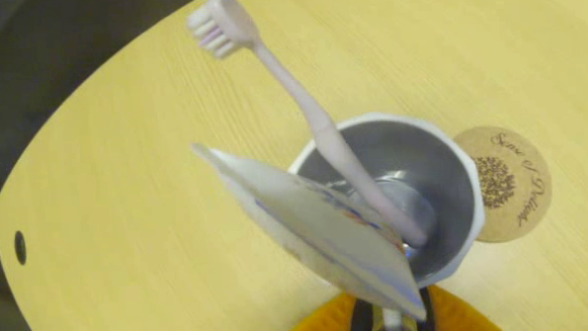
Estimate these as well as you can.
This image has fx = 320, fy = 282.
greater camera distance (point 282,312, point 367,6) = point 367,6
spatial distance point 176,154 to point 127,96 = 14 cm
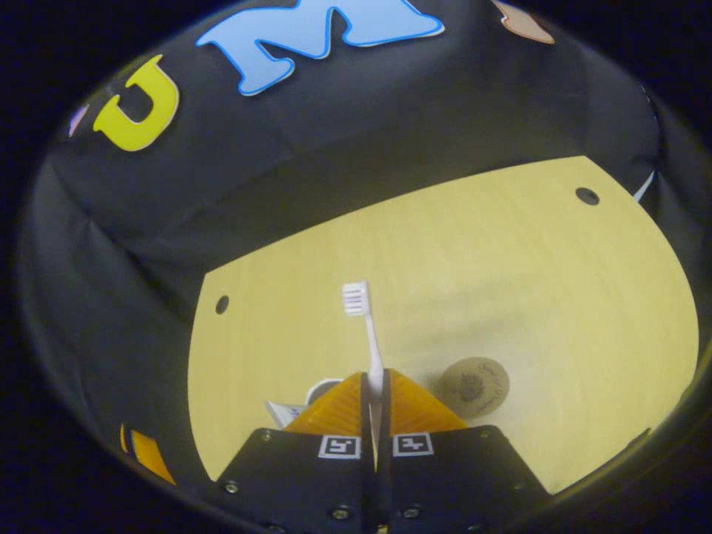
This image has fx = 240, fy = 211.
greater camera distance (point 545,411, point 508,277) = point 508,277
spatial distance point 389,320 to point 200,133 = 55 cm
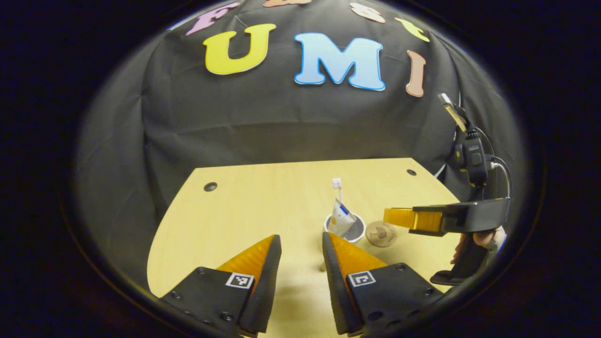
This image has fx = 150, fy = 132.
greater camera distance (point 184,192, point 415,113) = point 415,113
spatial distance point 212,195 to point 183,119 = 48 cm
